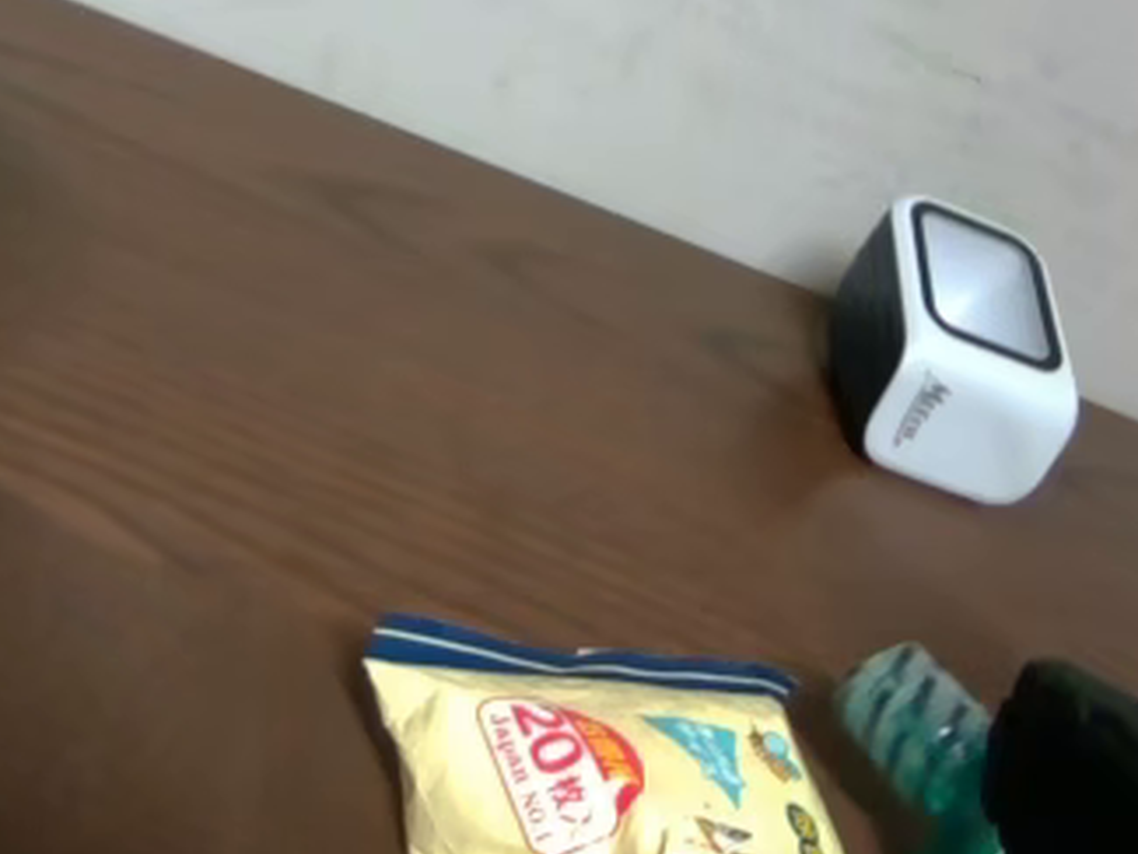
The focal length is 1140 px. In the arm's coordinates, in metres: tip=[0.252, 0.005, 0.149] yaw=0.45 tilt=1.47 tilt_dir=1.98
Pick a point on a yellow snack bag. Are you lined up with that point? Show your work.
Yellow snack bag: at (618, 831)
Spot straight below the gripper: below the image
Error right in the image ≈ 0.097 m
Error up in the image ≈ 0.093 m
Image right, in the arm's axes = (cos(yaw), sin(yaw)) = (cos(0.45), sin(0.45)) = (0.900, 0.435)
Image up, in the arm's axes = (-sin(yaw), cos(yaw)) = (-0.435, 0.900)
Move = error right × image right + error up × image up = 0.097 × (0.900, 0.435) + 0.093 × (-0.435, 0.900) = (0.047, 0.126) m
Goal = tip + move = (0.252, 0.005) + (0.047, 0.126) = (0.299, 0.131) m
Distance to move = √(0.047² + 0.126²) = 0.134 m
Lined up (within 0.02 m)? 0.134 ≥ 0.02, so no
